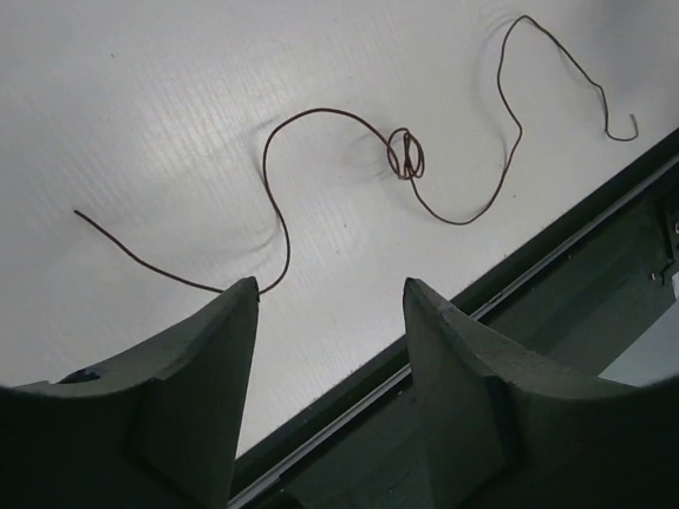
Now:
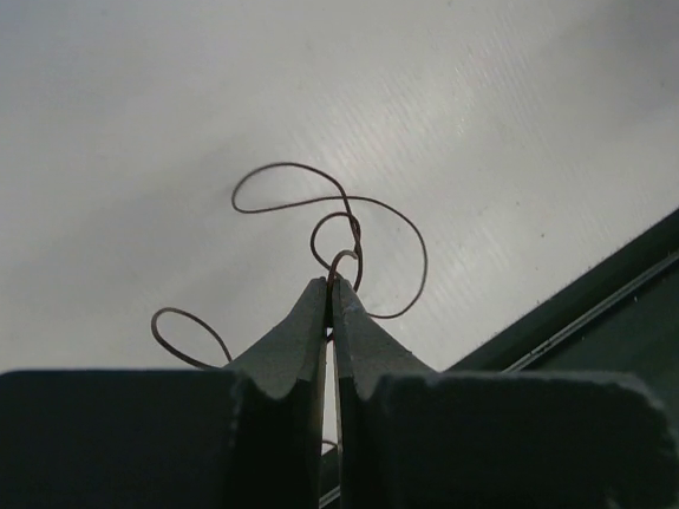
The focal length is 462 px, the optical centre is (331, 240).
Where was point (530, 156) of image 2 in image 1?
[513, 123]
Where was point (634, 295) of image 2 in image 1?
[569, 254]
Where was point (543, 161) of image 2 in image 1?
[522, 129]
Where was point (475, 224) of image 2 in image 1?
[466, 180]
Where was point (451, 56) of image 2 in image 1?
[466, 17]
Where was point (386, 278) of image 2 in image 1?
[390, 224]
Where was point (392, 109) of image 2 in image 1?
[413, 58]
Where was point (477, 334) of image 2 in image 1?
[457, 282]
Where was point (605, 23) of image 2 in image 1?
[576, 16]
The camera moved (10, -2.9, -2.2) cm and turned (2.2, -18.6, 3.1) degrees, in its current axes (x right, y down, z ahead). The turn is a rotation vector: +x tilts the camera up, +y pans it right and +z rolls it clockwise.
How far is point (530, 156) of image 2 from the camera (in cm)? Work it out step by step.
In image 1: (513, 123)
Lens distortion: small
With the camera's turn undone = (513, 123) rotated by (-2.2, 18.6, -3.1) degrees = (708, 103)
Disparity in x = 708 - 530 = 178 px
Pixels from centre = 708 - 331 = 377 px
Depth = (focal length * move right - pixels from centre * move ahead) / disparity = (462 * 10 - 377 * (-2.2)) / 178 = (4620 - (-829.4)) / 178 = 5449.4 / 178 = 30.6 cm
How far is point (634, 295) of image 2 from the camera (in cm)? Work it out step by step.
In image 1: (569, 254)
Lens distortion: too large to triangulate
Depth by eye: about 32.9 cm
